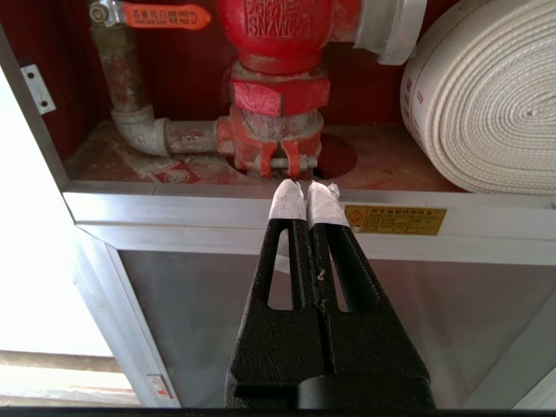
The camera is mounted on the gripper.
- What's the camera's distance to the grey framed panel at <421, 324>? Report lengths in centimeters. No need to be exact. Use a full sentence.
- In camera coordinates, the grey framed panel at <421, 324> has a depth of 47 centimeters.
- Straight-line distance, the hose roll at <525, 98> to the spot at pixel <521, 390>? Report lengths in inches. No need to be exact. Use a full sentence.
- The vector from the hose roll at <525, 98> to the spot at pixel <521, 390> has a length of 19 inches.
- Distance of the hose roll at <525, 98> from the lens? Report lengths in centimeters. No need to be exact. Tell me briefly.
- The hose roll at <525, 98> sits 32 centimeters from the camera.
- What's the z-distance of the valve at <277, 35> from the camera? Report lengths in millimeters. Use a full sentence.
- The valve at <277, 35> appears at a camera distance of 288 millimeters.
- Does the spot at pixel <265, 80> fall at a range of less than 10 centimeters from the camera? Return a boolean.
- False
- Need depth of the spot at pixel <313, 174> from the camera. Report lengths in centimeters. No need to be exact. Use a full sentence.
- The camera is separated from the spot at pixel <313, 174> by 38 centimeters.
